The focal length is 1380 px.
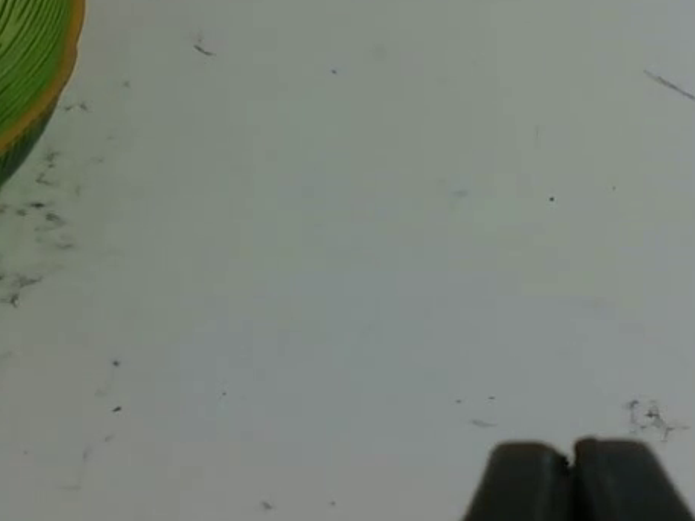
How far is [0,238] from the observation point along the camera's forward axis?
385mm

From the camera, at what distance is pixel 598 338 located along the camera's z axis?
13.58 inches

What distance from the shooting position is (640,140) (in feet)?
1.359

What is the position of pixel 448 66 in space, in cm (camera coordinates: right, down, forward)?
(3.3, -6.4, 45.1)

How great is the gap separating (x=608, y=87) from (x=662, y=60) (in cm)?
2.7

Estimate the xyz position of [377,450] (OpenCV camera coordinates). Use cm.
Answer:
(0.7, 4.3, 31.8)

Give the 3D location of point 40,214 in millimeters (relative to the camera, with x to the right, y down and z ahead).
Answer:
(-83, -13, 394)

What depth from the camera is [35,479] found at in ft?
1.036

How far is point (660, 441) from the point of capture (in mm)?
316

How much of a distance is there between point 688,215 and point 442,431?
0.110 m

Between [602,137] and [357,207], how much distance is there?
0.269 feet

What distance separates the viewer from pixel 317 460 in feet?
1.037

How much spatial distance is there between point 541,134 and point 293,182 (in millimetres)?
78

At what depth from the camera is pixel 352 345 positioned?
1.135 ft

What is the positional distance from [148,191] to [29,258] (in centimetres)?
4.0

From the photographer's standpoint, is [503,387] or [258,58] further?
[258,58]

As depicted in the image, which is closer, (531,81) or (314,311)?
(314,311)

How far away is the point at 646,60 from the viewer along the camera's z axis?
17.83 inches

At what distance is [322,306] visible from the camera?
0.358m

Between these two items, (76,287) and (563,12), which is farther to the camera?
(563,12)

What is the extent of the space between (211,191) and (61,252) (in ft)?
0.149
